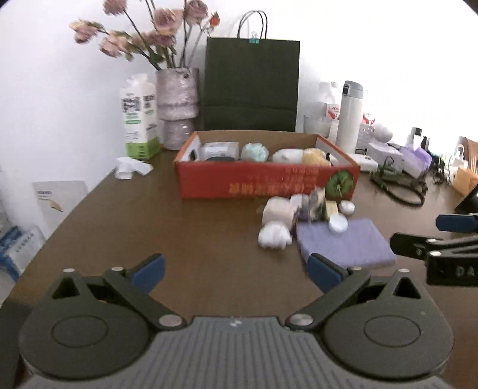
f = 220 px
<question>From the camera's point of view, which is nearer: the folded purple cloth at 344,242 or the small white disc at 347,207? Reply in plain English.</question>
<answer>The folded purple cloth is closest.</answer>
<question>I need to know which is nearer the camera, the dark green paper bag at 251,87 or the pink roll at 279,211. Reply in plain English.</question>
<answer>The pink roll is nearer.</answer>
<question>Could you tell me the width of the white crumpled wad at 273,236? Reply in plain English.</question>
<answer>Looks like 4.3 centimetres.</answer>
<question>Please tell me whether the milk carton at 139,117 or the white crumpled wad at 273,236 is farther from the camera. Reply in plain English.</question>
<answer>The farther one is the milk carton.</answer>
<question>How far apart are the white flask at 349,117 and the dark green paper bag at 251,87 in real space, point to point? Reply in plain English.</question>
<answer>They're about 28.2 centimetres apart.</answer>
